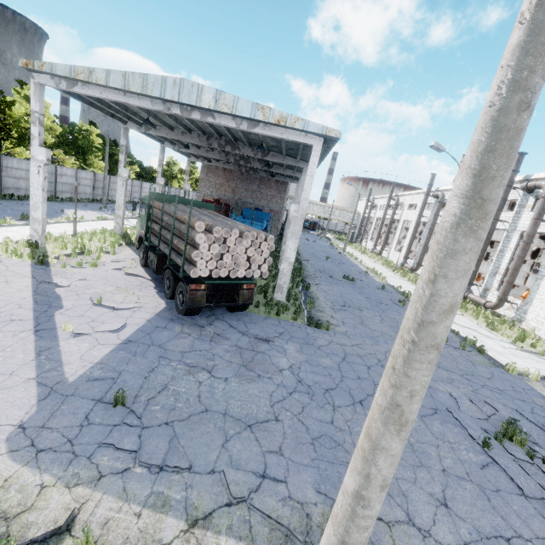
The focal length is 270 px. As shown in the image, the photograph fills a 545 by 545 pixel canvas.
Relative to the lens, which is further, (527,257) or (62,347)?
(527,257)

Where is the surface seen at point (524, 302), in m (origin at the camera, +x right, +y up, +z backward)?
(18.71, -2.25, -20.27)

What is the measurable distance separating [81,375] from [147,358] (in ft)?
4.91

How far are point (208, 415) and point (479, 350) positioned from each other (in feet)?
43.9

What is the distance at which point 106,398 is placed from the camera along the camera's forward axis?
5684 mm

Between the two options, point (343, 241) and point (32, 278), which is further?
point (343, 241)

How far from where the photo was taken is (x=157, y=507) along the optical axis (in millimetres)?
4023

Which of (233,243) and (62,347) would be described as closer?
(62,347)

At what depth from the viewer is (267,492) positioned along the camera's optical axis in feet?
15.0

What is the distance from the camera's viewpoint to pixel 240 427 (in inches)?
227

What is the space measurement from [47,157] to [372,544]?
1812 centimetres

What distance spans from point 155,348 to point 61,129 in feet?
118

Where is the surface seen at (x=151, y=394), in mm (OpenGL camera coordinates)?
(-2689, -2708, -6039)

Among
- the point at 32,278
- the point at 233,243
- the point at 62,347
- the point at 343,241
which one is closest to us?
the point at 62,347

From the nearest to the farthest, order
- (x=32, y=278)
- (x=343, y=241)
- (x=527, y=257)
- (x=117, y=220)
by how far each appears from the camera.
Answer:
(x=32, y=278) → (x=117, y=220) → (x=527, y=257) → (x=343, y=241)

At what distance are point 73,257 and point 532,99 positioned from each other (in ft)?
54.2

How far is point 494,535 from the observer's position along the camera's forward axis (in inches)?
185

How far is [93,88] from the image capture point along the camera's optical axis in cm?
1229

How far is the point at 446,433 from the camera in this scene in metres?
6.99

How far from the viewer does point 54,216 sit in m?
21.9

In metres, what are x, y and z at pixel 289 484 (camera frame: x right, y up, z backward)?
(0.29, -3.72, -4.79)

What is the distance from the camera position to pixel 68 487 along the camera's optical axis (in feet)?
13.2

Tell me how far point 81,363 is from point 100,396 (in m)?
1.36
